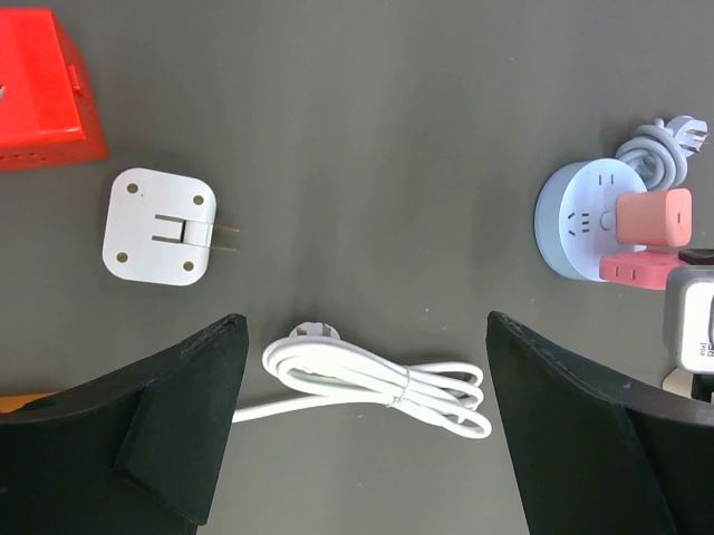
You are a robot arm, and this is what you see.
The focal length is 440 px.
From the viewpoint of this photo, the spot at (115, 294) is 26.0 cm away.
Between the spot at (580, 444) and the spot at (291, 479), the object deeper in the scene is the spot at (291, 479).
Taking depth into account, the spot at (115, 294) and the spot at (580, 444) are 26.1 cm apart.
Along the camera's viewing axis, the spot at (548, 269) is 37.1 cm out.
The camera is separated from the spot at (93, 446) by 6.7 cm.
